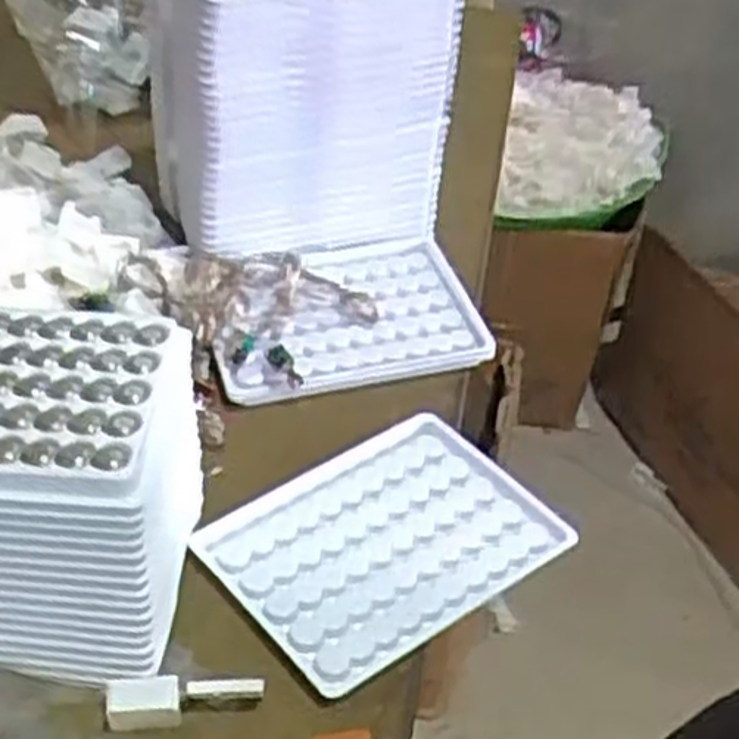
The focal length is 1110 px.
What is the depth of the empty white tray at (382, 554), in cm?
45.5
